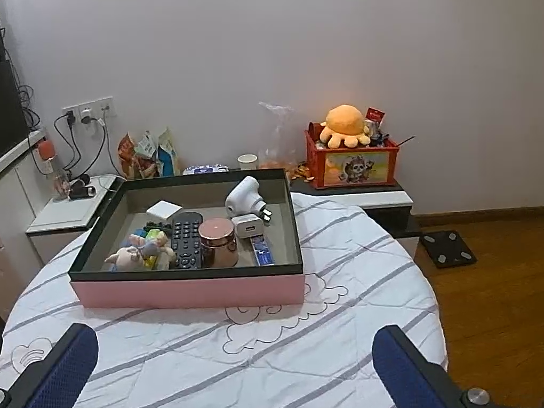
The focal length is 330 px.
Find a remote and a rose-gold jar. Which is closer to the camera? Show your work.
Remote: pixel (184, 229), depth: about 46.5 cm
Rose-gold jar: pixel (219, 253), depth: about 41.7 cm
Comparison: 41.7 < 46.5
Closer to the camera: rose-gold jar
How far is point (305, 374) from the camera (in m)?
0.294
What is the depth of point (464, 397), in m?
0.062
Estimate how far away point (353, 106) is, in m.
1.212
